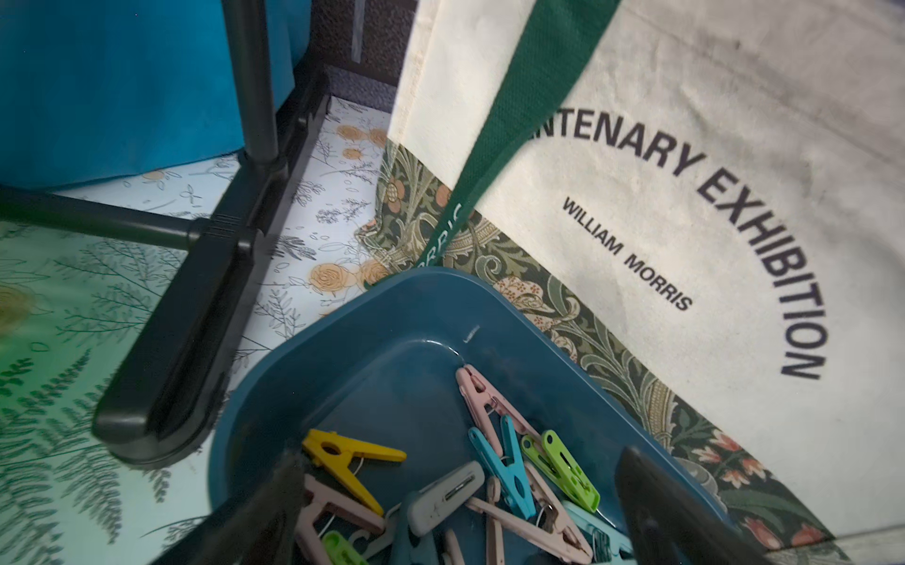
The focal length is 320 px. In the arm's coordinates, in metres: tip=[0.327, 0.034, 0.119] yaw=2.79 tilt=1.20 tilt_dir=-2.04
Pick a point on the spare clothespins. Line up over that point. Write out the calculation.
Spare clothespins: pixel (505, 469)
Where the gripper would land: (407, 512)
Gap right in the picture: about 0.056 m
Gap up in the picture: about 0.023 m
Picture right, in the arm's axes = (cos(yaw), sin(yaw)) = (cos(2.79), sin(2.79)) = (-0.939, 0.344)
Picture up, in the arm's axes = (-sin(yaw), cos(yaw)) = (-0.344, -0.939)
Move = gap right * picture right + gap up * picture up = 0.056 * (-0.939, 0.344) + 0.023 * (-0.344, -0.939) = (-0.060, -0.002) m
Target = tip + move = (0.327, 0.034) + (-0.060, -0.002) = (0.267, 0.032) m
Distance to move = sqrt((-0.060)^2 + (-0.002)^2) = 0.060 m
Lined up to begin with (within 0.02 m)? 0.060 >= 0.02, so no
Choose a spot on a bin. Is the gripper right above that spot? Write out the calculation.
Bin: pixel (342, 342)
Where the gripper would land: (407, 512)
Gap right in the picture: about -0.048 m
Gap up in the picture: about 0.069 m
Picture right, in the arm's axes = (cos(yaw), sin(yaw)) = (cos(2.79), sin(2.79)) = (-0.939, 0.344)
Picture up, in the arm's axes = (-sin(yaw), cos(yaw)) = (-0.344, -0.939)
Move = gap right * picture right + gap up * picture up = -0.048 * (-0.939, 0.344) + 0.069 * (-0.344, -0.939) = (0.021, -0.081) m
Target = tip + move = (0.327, 0.034) + (0.021, -0.081) = (0.348, -0.047) m
Distance to move = sqrt(0.021^2 + (-0.081)^2) = 0.084 m
Lined up (within 0.02 m)? 0.084 >= 0.02, so no
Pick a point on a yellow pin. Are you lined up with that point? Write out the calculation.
Yellow pin: pixel (345, 457)
Where the gripper would land: (407, 512)
Gap right in the picture: about -0.034 m
Gap up in the picture: about 0.023 m
Picture right, in the arm's axes = (cos(yaw), sin(yaw)) = (cos(2.79), sin(2.79)) = (-0.939, 0.344)
Picture up, in the arm's axes = (-sin(yaw), cos(yaw)) = (-0.344, -0.939)
Move = gap right * picture right + gap up * picture up = -0.034 * (-0.939, 0.344) + 0.023 * (-0.344, -0.939) = (0.024, -0.033) m
Target = tip + move = (0.327, 0.034) + (0.024, -0.033) = (0.351, 0.001) m
Distance to move = sqrt(0.024^2 + (-0.033)^2) = 0.041 m
Lined up (within 0.02 m)? 0.041 >= 0.02, so no
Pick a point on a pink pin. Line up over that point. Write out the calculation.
Pink pin: pixel (481, 401)
Where the gripper would land: (407, 512)
Gap right in the picture: about 0.045 m
Gap up in the picture: about 0.060 m
Picture right, in the arm's axes = (cos(yaw), sin(yaw)) = (cos(2.79), sin(2.79)) = (-0.939, 0.344)
Picture up, in the arm's axes = (-sin(yaw), cos(yaw)) = (-0.344, -0.939)
Move = gap right * picture right + gap up * picture up = 0.045 * (-0.939, 0.344) + 0.060 * (-0.344, -0.939) = (-0.063, -0.041) m
Target = tip + move = (0.327, 0.034) + (-0.063, -0.041) = (0.264, -0.007) m
Distance to move = sqrt((-0.063)^2 + (-0.041)^2) = 0.075 m
Lined up to begin with (within 0.02 m)? 0.075 >= 0.02, so no
